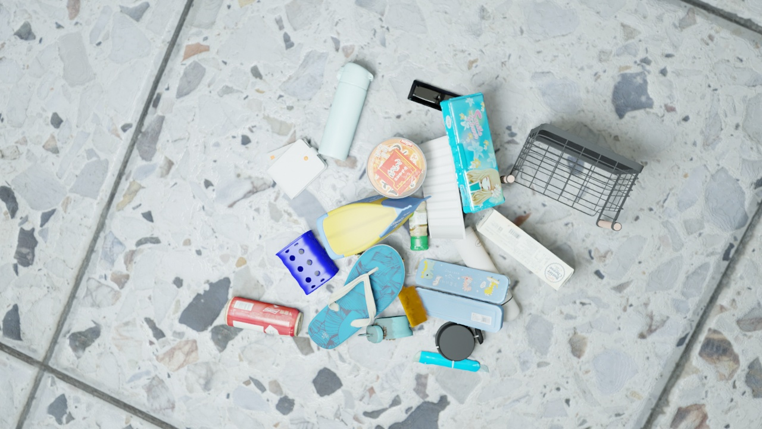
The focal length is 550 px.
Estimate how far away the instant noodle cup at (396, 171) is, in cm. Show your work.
Endpoints: (366, 168), (426, 168)
Physical size ≈ 12.9 cm
Apparent size = 426 - 366 = 60 px
Depth = focal length × physical size / apparent size = 550 × 12.9 / 60 = 118.2 cm
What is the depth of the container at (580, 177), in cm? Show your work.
Endpoints: (520, 149), (627, 197)
Physical size ≈ 23.9 cm
Apparent size = √((627 - 520)² + (197 - 149)²) = 117 px
Depth = focal length × physical size / apparent size = 550 × 23.9 / 117 = 112.4 cm
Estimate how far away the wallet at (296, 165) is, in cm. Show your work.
Endpoints: (274, 182), (314, 147)
Physical size ≈ 11.7 cm
Apparent size = √((314 - 274)² + (182 - 147)²) = 53 px
Depth = focal length × physical size / apparent size = 550 × 11.7 / 53 = 121.4 cm
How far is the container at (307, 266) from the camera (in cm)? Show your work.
Endpoints: (293, 240), (324, 284)
Physical size ≈ 11.8 cm
Apparent size = √((324 - 293)² + (284 - 240)²) = 54 px
Depth = focal length × physical size / apparent size = 550 × 11.8 / 54 = 120.2 cm
